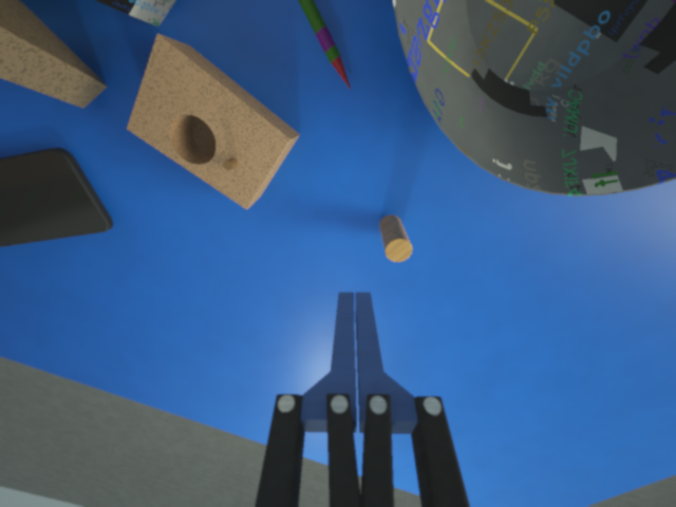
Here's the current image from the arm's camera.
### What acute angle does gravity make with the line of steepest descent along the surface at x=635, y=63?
~44 degrees

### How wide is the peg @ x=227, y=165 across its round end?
~0.6cm

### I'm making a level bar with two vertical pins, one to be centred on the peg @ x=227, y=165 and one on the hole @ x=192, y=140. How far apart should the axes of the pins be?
~2.8cm

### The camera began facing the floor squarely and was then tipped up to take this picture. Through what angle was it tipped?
~29 degrees

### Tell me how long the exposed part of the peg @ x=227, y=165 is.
~1.1cm

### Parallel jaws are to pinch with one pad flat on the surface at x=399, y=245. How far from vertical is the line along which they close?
~1 degree

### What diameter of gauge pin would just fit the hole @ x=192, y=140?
~3.0cm

